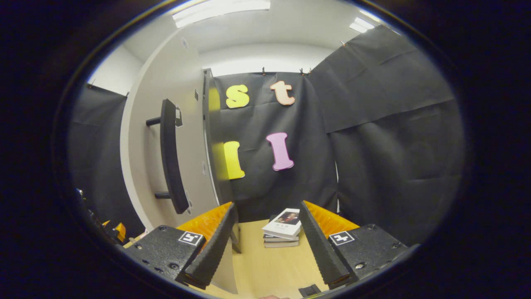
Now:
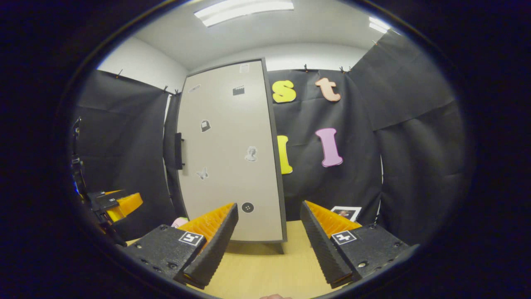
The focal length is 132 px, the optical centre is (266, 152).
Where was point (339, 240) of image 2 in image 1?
on the gripper
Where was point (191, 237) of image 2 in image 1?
on the gripper
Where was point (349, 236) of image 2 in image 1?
on the gripper
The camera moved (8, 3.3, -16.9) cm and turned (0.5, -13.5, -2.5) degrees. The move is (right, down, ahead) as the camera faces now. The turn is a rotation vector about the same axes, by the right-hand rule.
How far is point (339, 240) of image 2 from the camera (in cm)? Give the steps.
In image 1: it moves with the camera, so can't triangulate
Depth by eye: about 6.2 cm
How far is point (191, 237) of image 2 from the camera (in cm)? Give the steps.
In image 1: it moves with the camera, so can't triangulate
Depth by eye: about 6.4 cm
